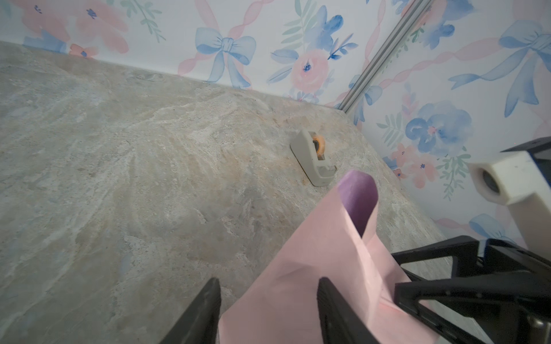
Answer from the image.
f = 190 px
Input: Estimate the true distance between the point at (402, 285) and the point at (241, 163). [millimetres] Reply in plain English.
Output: Taking depth into account, the point at (402, 285) and the point at (241, 163) are 279 millimetres apart.
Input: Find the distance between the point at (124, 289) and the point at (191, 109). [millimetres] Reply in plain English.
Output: The point at (124, 289) and the point at (191, 109) sit about 303 millimetres from each other.
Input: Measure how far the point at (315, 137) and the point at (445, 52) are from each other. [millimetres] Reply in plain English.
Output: The direct distance between the point at (315, 137) and the point at (445, 52) works out to 477 millimetres.
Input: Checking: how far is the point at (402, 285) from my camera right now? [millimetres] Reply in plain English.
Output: The point at (402, 285) lies at roughly 148 millimetres from the camera.
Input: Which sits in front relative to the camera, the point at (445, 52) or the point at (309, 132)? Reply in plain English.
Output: Between the point at (309, 132) and the point at (445, 52), the nearer to the camera turns out to be the point at (309, 132).
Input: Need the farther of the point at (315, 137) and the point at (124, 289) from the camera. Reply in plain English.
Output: As for the point at (315, 137) and the point at (124, 289), the farther away is the point at (315, 137).
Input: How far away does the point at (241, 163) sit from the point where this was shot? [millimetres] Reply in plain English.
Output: The point at (241, 163) has a depth from the camera of 356 millimetres.
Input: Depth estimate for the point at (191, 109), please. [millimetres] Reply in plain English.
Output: The estimated depth of the point at (191, 109) from the camera is 387 millimetres.
